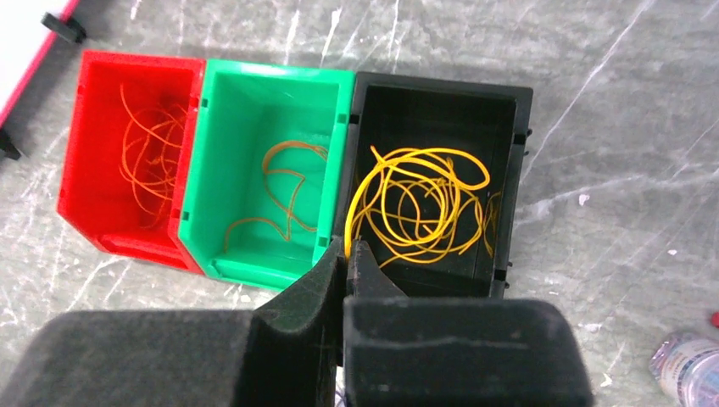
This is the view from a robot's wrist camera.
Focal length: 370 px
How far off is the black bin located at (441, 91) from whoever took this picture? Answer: About 24.8 centimeters.
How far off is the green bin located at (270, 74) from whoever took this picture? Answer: About 27.2 centimeters.
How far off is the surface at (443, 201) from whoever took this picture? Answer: About 30.9 centimeters.
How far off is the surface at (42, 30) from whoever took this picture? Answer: About 37.0 centimeters.
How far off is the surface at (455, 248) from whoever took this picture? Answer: About 31.6 centimeters.
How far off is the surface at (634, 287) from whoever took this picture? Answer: About 29.2 centimeters.
